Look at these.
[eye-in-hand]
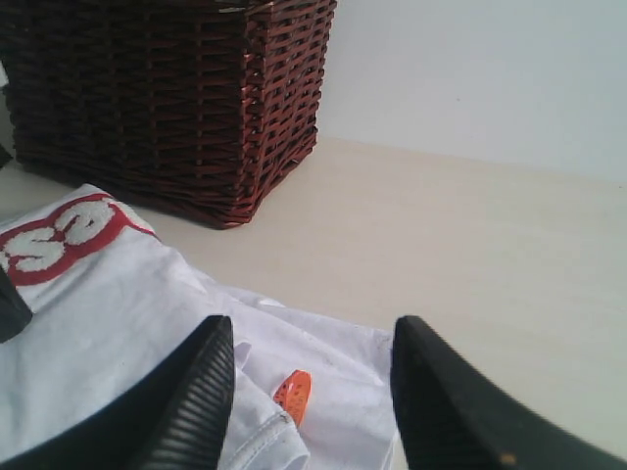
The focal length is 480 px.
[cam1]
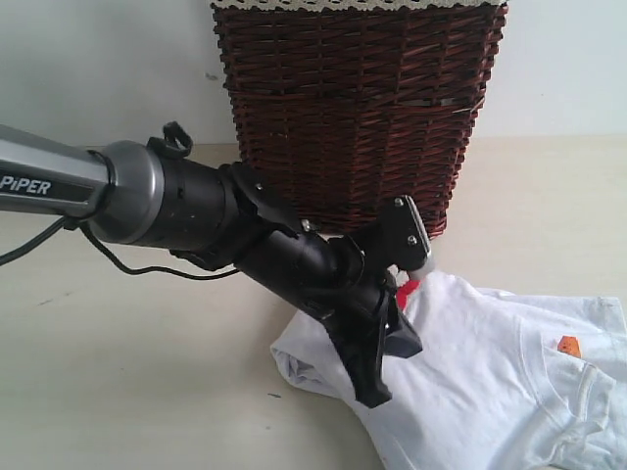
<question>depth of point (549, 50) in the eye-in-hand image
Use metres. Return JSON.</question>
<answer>{"value_m": 0.565}</answer>
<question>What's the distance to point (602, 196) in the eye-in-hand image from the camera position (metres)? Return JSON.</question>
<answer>{"value_m": 0.609}</answer>
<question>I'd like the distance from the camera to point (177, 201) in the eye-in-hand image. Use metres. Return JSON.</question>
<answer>{"value_m": 0.470}</answer>
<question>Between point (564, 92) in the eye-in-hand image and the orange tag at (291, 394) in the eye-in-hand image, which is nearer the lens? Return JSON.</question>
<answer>{"value": "orange tag at (291, 394) in the eye-in-hand image"}</answer>
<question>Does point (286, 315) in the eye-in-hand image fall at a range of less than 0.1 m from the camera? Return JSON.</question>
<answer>{"value": false}</answer>
